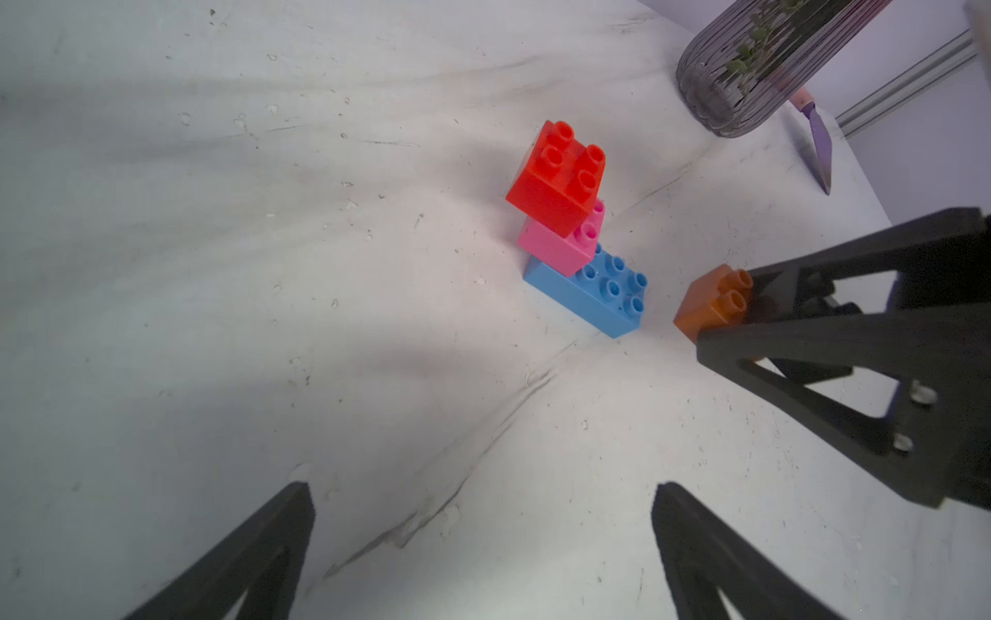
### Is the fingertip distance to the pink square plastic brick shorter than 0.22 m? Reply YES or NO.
YES

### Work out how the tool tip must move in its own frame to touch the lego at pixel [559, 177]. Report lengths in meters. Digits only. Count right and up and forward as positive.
0.029, 0.068, 0.083

